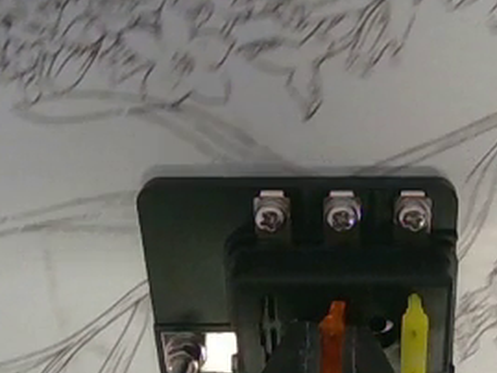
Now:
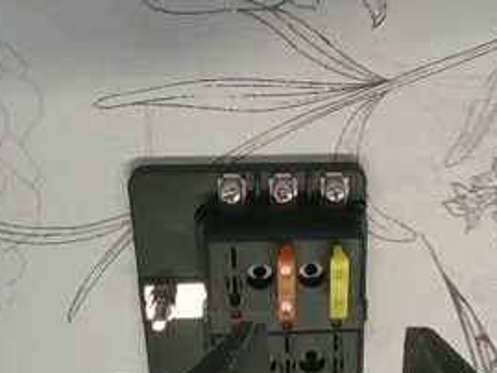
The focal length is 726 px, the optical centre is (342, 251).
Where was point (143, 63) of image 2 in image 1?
[27, 182]
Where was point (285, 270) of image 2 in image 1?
moved
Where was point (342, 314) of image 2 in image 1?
moved
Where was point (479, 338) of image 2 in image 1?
out of view
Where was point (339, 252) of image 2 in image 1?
moved
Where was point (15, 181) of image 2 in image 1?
out of view
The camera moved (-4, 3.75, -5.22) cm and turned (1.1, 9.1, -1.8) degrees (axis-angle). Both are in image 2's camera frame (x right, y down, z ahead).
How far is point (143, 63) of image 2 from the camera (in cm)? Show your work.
In image 1: (27, 182)
Lens distortion: small
Corrected for the turn = (27, 182) rotated by (-1.1, -9.1, 1.8) degrees = (-118, 178)
Parallax in x = -118 - 143 = -261 px
Pixels from centre = -118 - 342 = -460 px
Depth = (focal length * move right - pixels from centre * move ahead) / parallax = (726 * (-4) - (-460) * (-5.22)) / (-261) = (-2904 - 2401.2) / (-261) = -5305.2 / (-261) = 20.3 cm
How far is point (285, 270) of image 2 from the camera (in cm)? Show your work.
In image 1: it moved, so can't triangulate
Estimated depth: about 20.5 cm
